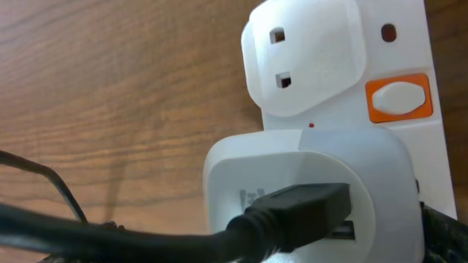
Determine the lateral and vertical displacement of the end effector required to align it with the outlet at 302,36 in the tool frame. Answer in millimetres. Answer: Right 19 millimetres and up 60 millimetres.
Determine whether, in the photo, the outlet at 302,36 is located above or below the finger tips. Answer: Above.
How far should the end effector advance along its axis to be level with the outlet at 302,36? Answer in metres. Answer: ~0.044 metres.
